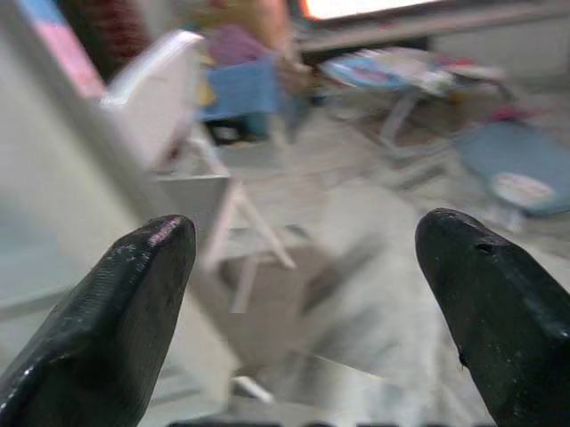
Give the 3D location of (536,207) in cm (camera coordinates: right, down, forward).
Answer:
(70.2, -2.0, 100.8)

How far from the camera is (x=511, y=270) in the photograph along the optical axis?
6.6cm

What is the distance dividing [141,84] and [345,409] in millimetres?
767

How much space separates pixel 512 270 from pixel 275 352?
36.94 inches

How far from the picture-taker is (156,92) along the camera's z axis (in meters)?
0.533

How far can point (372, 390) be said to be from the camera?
0.824 m

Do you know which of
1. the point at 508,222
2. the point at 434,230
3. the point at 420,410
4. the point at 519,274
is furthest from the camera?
the point at 508,222

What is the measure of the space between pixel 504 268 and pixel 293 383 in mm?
898

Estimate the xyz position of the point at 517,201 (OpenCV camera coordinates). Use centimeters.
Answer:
(65.7, -3.8, 102.1)

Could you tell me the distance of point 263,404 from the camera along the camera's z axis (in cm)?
85.2

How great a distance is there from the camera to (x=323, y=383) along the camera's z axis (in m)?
0.856

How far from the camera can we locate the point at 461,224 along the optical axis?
0.092 m

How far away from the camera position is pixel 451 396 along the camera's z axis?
2.566 feet

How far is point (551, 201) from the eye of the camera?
1001mm

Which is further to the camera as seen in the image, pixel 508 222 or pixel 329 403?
pixel 508 222

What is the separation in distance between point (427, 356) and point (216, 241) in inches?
21.97

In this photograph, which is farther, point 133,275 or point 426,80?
point 426,80

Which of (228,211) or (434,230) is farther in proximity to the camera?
(228,211)

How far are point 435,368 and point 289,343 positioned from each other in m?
0.355

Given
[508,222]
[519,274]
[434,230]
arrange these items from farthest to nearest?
[508,222] → [434,230] → [519,274]

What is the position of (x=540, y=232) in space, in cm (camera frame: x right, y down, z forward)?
(70.7, 5.0, 100.2)

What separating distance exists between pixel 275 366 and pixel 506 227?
2.459ft

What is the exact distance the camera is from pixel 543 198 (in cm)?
100.0
